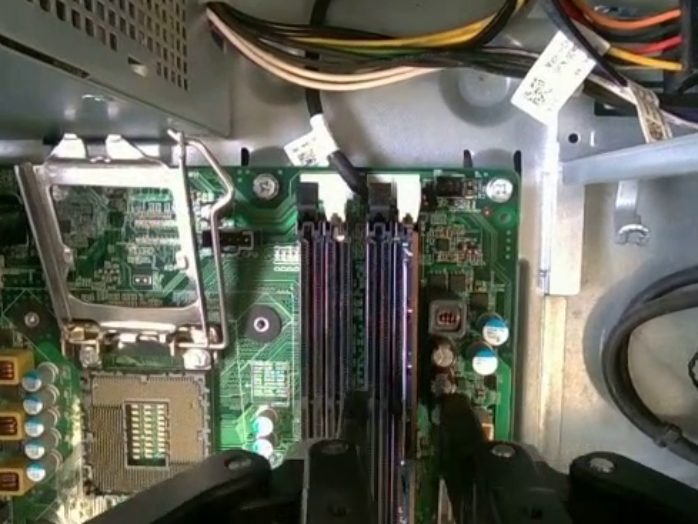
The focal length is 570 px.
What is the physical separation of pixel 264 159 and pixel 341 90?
0.03 meters

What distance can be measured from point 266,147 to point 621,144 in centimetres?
11.2

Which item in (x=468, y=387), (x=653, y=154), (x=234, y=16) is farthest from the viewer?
(x=468, y=387)

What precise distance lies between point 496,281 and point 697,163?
8.4 cm

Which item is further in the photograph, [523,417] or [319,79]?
[523,417]

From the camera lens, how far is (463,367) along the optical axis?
17.5cm

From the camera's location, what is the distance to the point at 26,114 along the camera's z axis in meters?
0.13

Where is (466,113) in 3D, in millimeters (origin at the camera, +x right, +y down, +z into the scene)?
(38, -48, 180)

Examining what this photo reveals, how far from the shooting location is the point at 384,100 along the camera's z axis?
18.0 cm

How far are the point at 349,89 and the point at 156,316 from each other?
0.300ft

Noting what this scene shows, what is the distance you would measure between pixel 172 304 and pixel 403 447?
3.31 inches

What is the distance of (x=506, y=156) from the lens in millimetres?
180

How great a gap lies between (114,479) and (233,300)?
0.07 metres

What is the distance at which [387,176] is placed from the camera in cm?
17.3

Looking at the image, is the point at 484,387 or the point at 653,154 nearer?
the point at 653,154

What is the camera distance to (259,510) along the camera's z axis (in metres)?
0.10

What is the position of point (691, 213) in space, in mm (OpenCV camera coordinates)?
(114, -16, 182)

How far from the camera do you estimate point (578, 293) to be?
189 millimetres

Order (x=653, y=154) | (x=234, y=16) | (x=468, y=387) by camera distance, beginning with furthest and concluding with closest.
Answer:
(x=468, y=387), (x=234, y=16), (x=653, y=154)

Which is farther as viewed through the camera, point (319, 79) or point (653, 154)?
point (319, 79)

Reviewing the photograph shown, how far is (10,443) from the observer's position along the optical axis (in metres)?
0.19

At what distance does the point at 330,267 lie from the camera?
0.16 m

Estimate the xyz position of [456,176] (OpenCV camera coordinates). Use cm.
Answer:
(3.3, -2.6, 17.1)
